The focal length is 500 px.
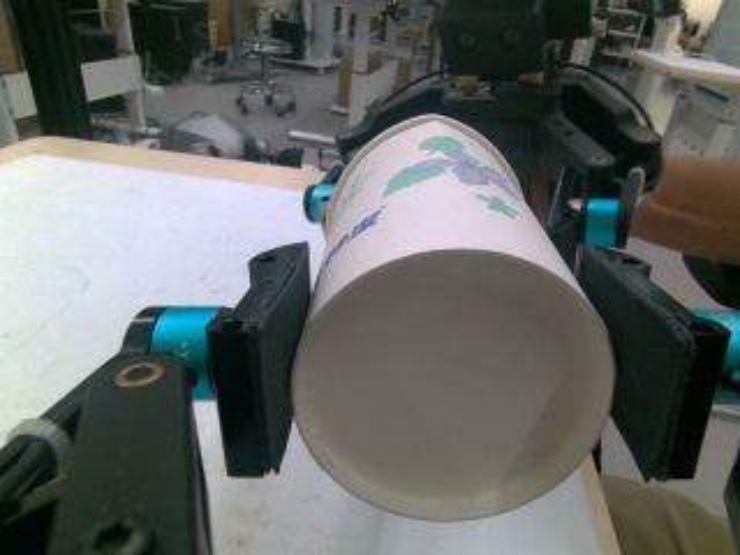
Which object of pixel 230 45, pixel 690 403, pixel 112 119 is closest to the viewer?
pixel 690 403

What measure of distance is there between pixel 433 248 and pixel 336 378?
0.025 m

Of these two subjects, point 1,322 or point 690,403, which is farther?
point 1,322

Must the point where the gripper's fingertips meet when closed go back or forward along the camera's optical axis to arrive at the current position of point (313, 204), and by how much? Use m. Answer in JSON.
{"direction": "forward", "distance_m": 0.087}

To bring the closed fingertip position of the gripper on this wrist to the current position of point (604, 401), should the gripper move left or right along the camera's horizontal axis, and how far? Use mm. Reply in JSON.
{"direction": "right", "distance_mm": 20}

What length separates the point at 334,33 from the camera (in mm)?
4732

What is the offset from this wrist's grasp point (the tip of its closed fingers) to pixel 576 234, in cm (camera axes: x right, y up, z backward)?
(5.2, 2.1, -4.9)

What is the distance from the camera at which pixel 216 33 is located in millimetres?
4335

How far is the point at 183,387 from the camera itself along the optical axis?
0.065 meters

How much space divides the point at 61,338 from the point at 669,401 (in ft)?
1.015

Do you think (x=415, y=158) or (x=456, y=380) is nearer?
(x=456, y=380)

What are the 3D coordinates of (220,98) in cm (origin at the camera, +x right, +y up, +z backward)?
(-99.0, 119.9, -340.8)

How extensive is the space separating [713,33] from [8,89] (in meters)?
4.713

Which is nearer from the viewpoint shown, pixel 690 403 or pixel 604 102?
pixel 690 403

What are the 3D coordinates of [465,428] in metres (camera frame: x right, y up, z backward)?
(0.015, -0.024, -0.079)

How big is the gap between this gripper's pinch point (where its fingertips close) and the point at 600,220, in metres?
0.075

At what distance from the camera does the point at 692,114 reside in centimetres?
312.1

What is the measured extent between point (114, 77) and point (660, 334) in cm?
259.1

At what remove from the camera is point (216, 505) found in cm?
21.0

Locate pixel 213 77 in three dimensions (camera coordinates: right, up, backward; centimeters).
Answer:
(-117.8, 152.0, -387.1)

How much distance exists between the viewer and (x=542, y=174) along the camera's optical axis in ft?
0.652

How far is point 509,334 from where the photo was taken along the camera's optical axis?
73 mm

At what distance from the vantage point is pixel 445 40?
20.0 cm

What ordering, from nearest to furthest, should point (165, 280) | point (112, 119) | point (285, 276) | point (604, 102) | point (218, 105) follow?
point (285, 276)
point (604, 102)
point (165, 280)
point (112, 119)
point (218, 105)

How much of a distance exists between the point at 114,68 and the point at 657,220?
96.96 inches

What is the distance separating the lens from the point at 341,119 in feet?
10.303

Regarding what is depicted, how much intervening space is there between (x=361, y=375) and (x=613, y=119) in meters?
0.159
